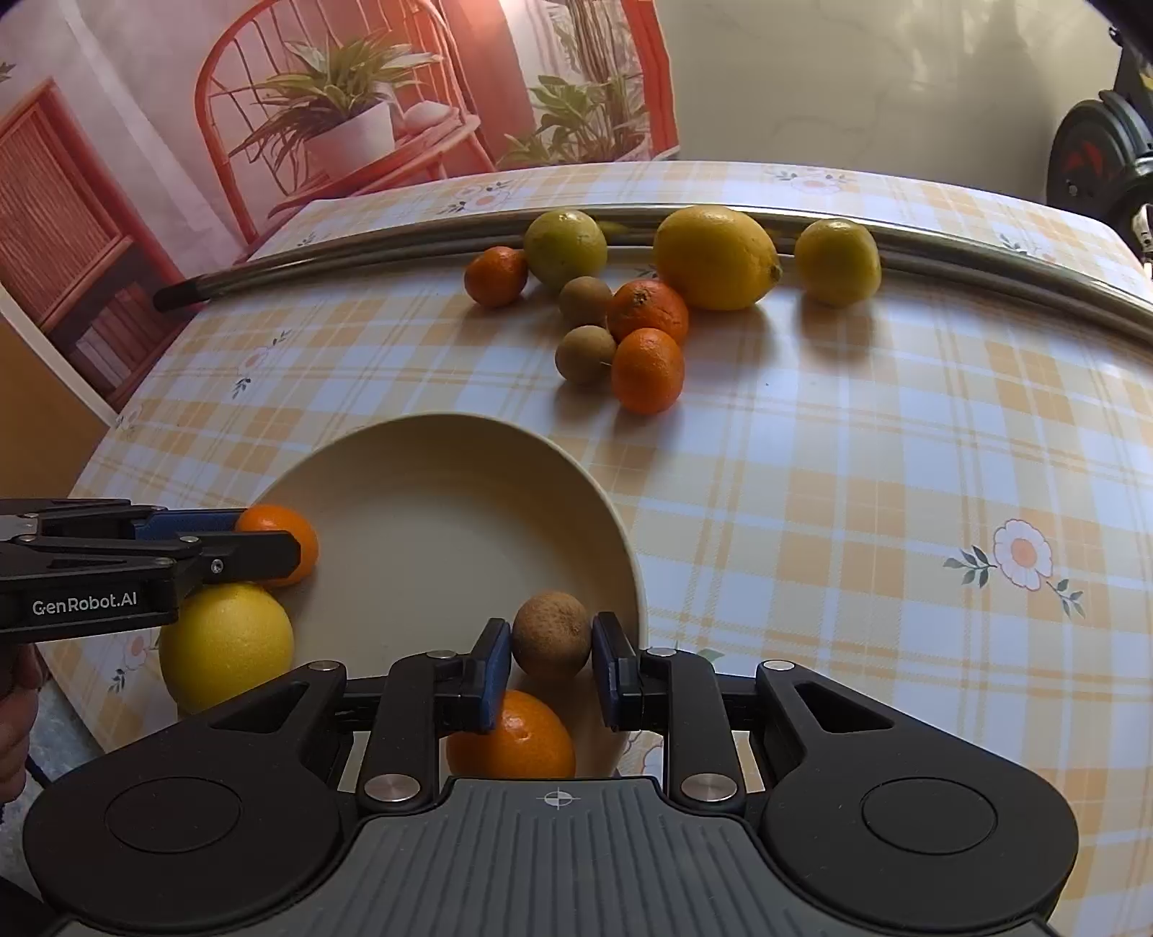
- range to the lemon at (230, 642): 6in.
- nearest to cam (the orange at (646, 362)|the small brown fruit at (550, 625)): The small brown fruit.
